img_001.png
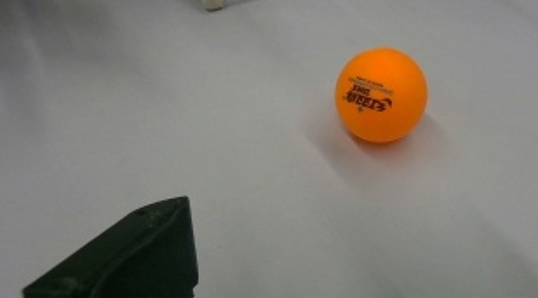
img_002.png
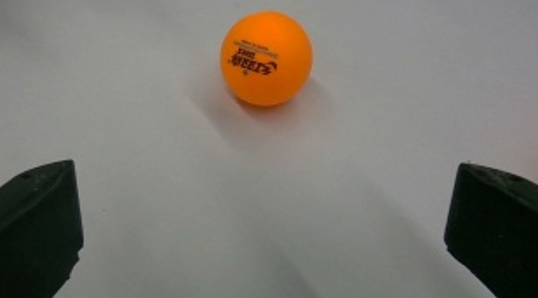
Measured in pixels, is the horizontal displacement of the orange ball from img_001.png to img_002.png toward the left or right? Left.
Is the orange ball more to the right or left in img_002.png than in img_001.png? Left.
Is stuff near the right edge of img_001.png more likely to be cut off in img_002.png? No.
